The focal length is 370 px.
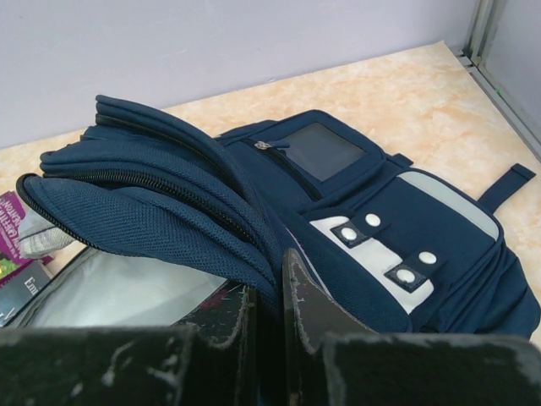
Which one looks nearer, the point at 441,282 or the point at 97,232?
the point at 97,232

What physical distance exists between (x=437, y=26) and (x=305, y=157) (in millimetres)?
335

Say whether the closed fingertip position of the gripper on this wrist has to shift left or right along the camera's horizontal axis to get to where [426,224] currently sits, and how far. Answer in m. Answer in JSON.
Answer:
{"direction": "right", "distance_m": 0.157}

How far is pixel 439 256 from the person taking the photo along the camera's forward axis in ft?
1.101

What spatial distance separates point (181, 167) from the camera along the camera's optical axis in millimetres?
133

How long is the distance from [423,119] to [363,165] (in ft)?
0.468

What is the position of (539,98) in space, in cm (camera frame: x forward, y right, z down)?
(49.4, 37.8, -14.7)

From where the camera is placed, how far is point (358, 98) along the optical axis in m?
0.550

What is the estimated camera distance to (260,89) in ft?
1.980

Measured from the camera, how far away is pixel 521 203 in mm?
403

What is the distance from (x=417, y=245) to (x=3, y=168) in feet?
2.106

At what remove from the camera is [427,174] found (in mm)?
417

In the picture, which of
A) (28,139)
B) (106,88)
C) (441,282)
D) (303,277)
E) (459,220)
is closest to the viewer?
(303,277)

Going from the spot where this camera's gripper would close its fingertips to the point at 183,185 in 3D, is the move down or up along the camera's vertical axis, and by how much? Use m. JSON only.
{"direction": "up", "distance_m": 0.028}

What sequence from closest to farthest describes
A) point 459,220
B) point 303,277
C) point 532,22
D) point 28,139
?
point 303,277, point 459,220, point 532,22, point 28,139

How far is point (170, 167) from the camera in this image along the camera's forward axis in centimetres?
13.3

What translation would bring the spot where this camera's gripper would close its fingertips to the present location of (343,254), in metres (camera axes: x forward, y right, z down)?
(0.188, 0.066, 0.026)

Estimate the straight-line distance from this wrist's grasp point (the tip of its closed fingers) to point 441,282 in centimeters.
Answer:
23.4

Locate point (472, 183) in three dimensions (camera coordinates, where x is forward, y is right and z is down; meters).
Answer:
(0.430, 0.245, -0.024)

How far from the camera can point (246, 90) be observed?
0.610 metres

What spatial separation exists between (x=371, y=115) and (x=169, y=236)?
0.465m

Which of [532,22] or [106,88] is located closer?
[532,22]

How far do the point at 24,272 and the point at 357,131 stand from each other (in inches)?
18.34

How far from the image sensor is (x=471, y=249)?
0.337 m

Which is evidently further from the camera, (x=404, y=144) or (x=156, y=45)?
(x=156, y=45)

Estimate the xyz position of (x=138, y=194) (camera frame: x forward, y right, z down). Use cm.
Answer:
(12.7, -4.5, -0.3)

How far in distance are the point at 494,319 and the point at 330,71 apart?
1.445 ft
